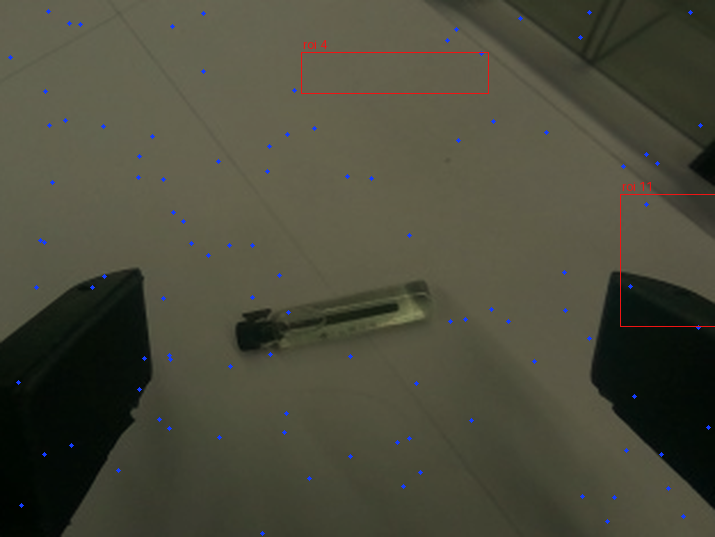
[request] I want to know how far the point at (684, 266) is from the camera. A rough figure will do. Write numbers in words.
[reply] Fourteen centimetres.
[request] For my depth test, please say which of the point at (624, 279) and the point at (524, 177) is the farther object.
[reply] The point at (524, 177).
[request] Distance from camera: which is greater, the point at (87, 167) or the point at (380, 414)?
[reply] The point at (87, 167).
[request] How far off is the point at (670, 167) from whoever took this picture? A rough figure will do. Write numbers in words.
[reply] Fifteen centimetres.
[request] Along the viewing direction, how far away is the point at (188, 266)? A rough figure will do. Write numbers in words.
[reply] Fifteen centimetres.
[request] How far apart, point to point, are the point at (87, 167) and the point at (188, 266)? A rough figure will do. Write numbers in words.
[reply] Five centimetres.
